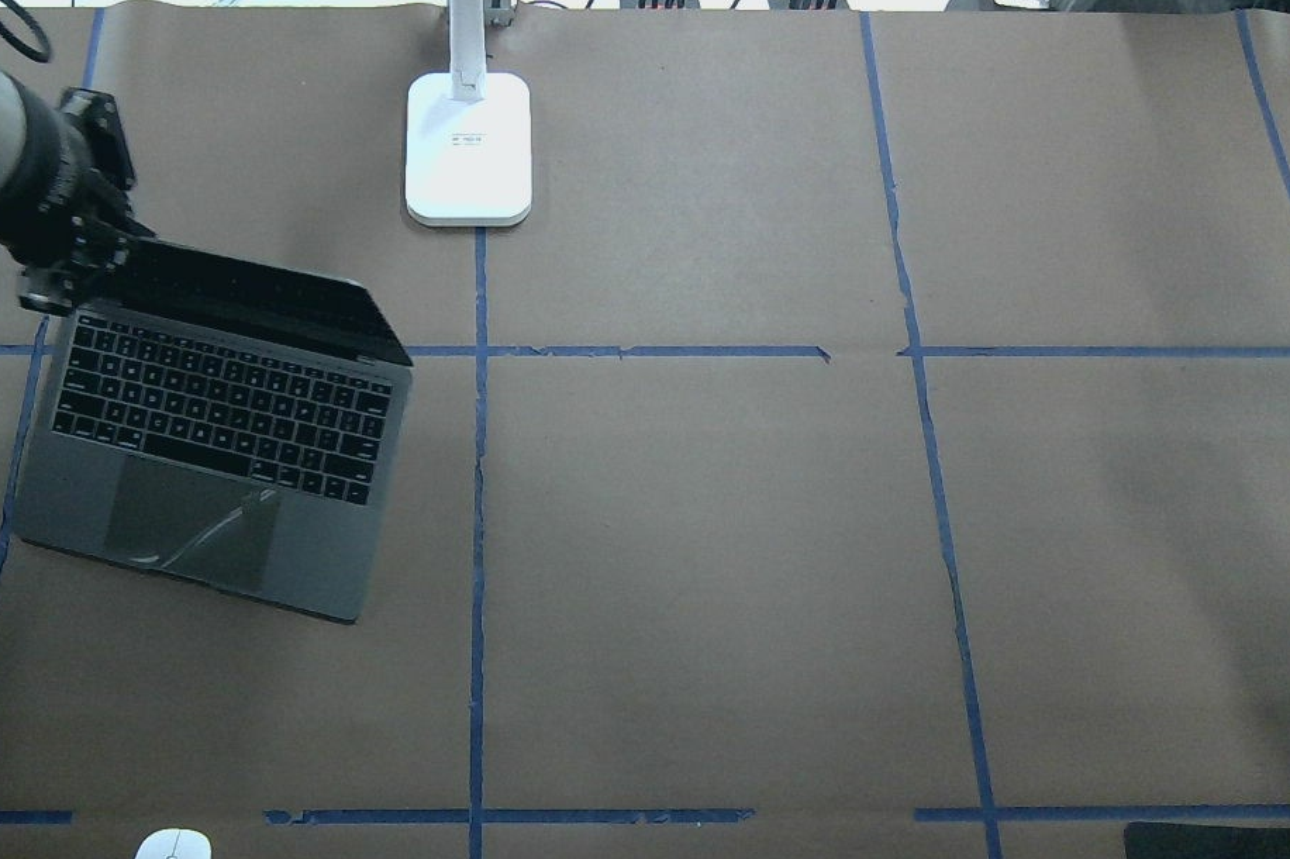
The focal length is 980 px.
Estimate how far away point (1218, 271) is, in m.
0.933
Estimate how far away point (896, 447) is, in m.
0.865
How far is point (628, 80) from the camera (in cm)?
101.1
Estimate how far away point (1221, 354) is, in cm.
90.0
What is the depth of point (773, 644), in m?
0.802
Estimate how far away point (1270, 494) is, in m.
0.857
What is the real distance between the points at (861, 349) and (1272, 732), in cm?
44.6
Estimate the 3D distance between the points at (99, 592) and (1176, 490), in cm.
92.3
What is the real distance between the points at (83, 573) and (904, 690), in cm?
67.9
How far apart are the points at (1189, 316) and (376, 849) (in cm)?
86.5
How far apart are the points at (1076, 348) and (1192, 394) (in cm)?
10.8
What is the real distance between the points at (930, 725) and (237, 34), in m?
0.932
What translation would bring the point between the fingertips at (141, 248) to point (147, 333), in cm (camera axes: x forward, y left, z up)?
18.9, 6.5, -2.9
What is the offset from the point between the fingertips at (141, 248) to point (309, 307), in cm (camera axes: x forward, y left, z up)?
18.9, -7.1, -0.7
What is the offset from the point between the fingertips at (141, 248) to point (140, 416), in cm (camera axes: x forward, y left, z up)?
18.7, 7.0, -9.8
